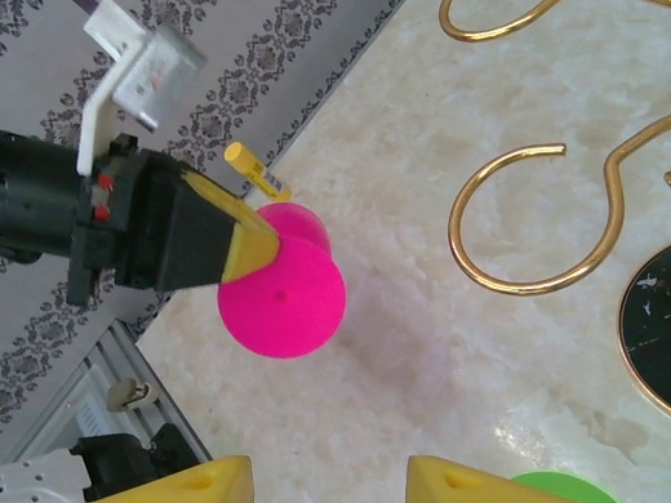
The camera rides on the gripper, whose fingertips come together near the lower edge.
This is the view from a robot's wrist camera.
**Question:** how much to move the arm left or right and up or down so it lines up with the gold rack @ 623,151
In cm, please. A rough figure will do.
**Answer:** right by 9 centimeters / up by 5 centimeters

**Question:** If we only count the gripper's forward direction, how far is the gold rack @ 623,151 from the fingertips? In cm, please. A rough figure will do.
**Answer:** 8 centimeters

